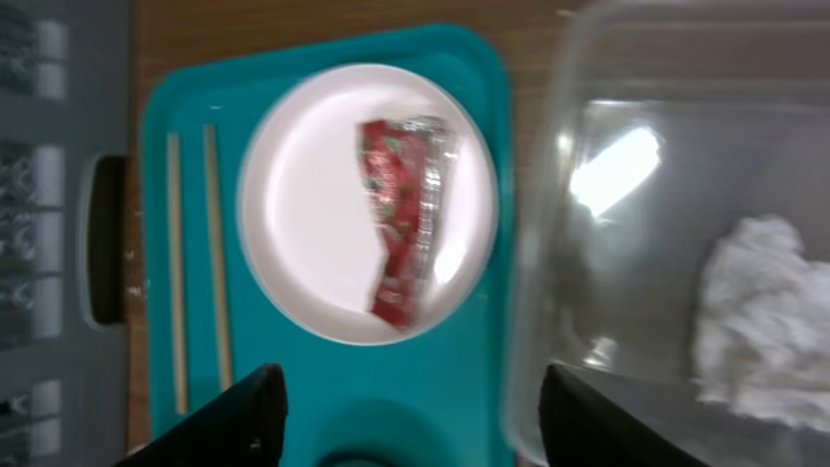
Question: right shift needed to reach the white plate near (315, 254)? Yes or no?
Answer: No

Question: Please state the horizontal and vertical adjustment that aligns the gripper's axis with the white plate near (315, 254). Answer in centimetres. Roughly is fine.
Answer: Left by 7 cm, then down by 7 cm

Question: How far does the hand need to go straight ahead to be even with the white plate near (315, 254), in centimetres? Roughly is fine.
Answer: 20 cm

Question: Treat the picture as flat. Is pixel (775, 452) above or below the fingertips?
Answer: Below

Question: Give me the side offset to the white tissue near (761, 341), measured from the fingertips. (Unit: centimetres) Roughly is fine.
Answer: Right by 17 cm

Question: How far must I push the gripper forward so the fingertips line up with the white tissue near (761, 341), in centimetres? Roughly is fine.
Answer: 9 cm

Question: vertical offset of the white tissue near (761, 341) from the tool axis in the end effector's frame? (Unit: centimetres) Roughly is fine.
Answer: Down by 6 cm

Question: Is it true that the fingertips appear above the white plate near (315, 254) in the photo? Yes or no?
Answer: No

